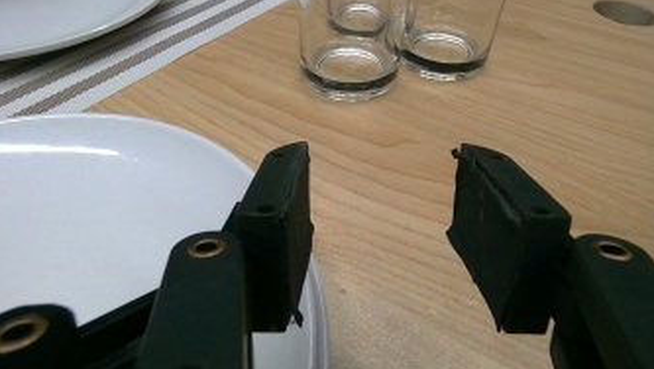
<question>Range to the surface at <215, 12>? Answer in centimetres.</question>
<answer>Estimated at 31.1 cm.</answer>
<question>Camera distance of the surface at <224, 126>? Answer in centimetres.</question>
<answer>It's about 21.9 cm away.</answer>
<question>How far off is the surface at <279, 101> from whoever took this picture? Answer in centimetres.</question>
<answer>23.4 cm.</answer>
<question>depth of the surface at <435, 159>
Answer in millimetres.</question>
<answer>Roughly 202 mm.</answer>
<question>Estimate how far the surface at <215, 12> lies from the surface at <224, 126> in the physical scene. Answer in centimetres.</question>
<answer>Straight line: 13.7 cm.</answer>
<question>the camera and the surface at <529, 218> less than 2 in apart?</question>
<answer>No.</answer>
